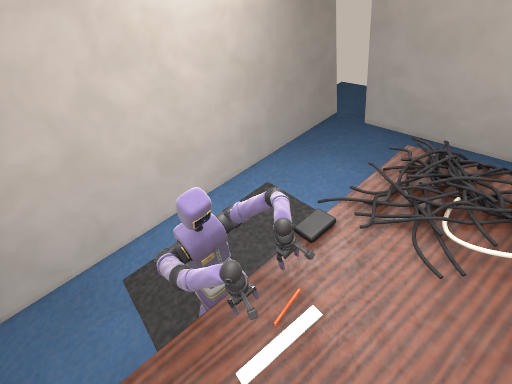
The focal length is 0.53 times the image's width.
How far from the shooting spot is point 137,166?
2372 millimetres

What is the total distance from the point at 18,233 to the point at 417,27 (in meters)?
3.632

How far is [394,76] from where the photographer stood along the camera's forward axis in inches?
112.66

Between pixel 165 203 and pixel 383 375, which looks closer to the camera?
pixel 383 375

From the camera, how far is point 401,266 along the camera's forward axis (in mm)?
1086

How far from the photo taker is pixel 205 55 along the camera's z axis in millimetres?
2351

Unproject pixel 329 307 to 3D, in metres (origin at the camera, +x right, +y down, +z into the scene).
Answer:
(0.268, 0.421, 1.018)

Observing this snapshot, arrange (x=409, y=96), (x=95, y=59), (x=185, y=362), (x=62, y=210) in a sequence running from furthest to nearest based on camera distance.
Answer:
(x=409, y=96) > (x=62, y=210) > (x=95, y=59) > (x=185, y=362)

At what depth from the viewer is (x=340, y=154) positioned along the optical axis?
9.973 feet

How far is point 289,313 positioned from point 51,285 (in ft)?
7.415

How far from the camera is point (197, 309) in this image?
195.6 cm

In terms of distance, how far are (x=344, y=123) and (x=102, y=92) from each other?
269.5 centimetres

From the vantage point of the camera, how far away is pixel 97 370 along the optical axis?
177.3 centimetres

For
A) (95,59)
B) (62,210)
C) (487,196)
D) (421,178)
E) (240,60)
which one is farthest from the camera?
(240,60)

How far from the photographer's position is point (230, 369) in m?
0.925

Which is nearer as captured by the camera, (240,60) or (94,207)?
(94,207)

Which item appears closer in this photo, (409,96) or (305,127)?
(409,96)

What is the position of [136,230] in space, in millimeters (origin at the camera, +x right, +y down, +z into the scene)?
(-1117, 360, 2614)

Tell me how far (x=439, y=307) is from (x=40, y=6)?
8.121 ft

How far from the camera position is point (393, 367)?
0.843 m

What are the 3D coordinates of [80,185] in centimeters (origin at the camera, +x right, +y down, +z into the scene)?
(-135.0, -5.0, 215.1)

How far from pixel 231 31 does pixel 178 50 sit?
524 mm

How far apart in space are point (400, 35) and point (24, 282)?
3857mm
